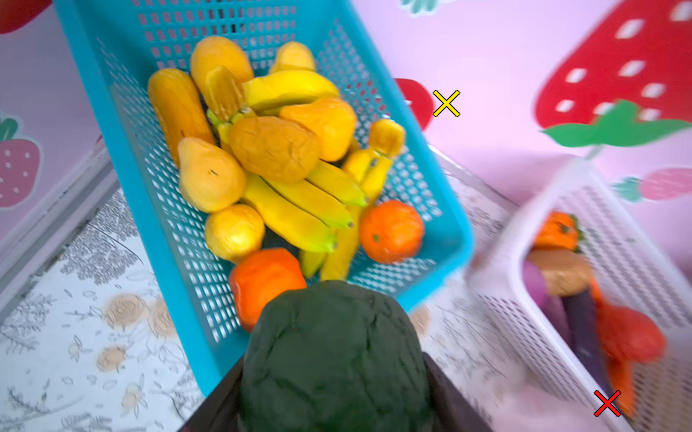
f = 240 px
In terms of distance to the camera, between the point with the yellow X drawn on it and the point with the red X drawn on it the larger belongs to the point with the yellow X drawn on it.
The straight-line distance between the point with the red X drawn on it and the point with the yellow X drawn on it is 37.7cm.
